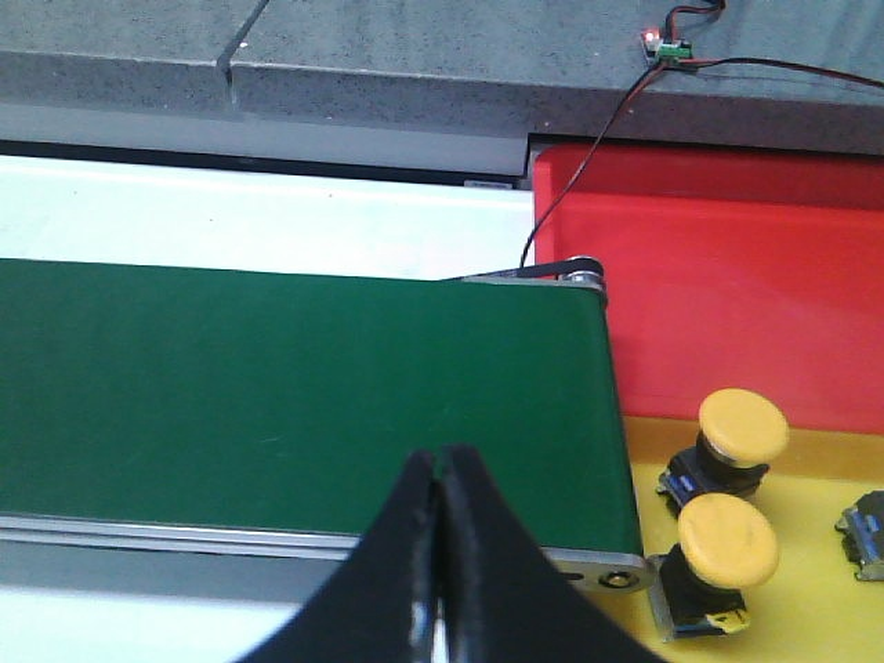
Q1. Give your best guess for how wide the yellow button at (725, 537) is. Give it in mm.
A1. 36 mm.

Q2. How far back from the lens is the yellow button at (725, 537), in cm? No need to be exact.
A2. 26 cm.

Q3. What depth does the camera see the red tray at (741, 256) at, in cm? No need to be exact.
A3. 49 cm.

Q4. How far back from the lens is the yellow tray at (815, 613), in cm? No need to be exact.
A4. 32 cm.

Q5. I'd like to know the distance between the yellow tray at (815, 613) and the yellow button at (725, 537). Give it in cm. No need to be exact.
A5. 10 cm.

